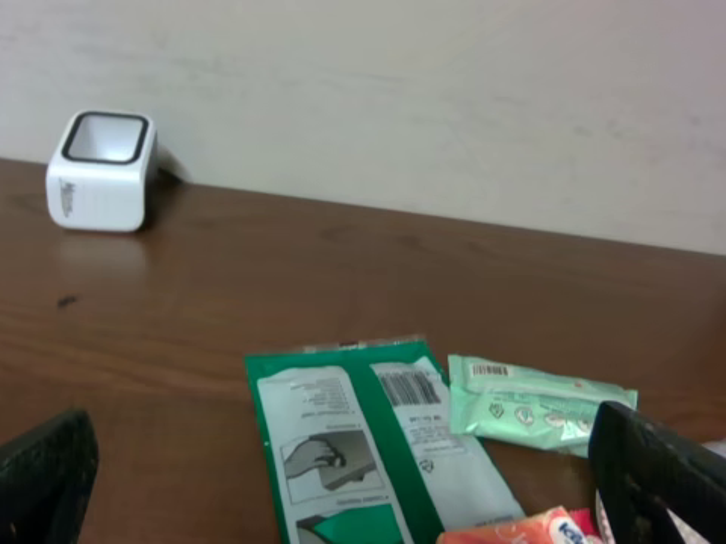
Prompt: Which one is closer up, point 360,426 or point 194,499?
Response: point 194,499

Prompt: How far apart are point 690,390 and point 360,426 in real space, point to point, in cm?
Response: 29.0

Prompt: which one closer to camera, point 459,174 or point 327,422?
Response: point 327,422

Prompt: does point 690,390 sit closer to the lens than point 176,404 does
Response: no

